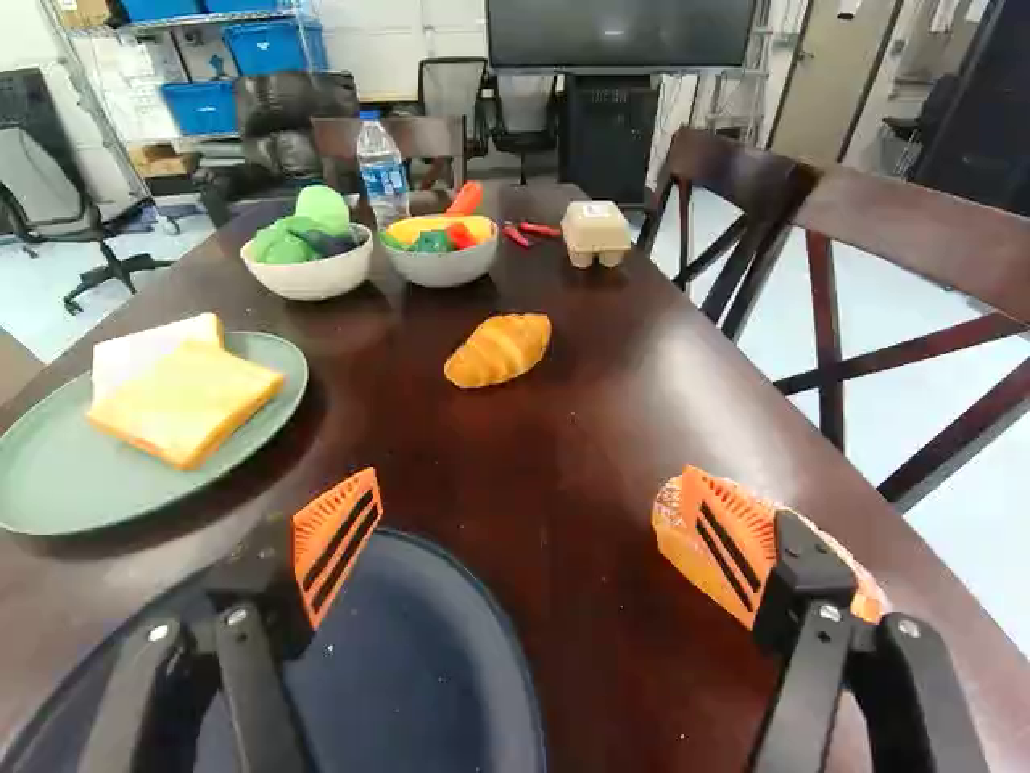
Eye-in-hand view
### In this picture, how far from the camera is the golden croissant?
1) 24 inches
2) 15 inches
2

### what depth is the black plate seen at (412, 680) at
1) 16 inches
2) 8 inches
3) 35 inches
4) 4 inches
2

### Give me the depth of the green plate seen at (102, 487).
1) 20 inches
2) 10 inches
2

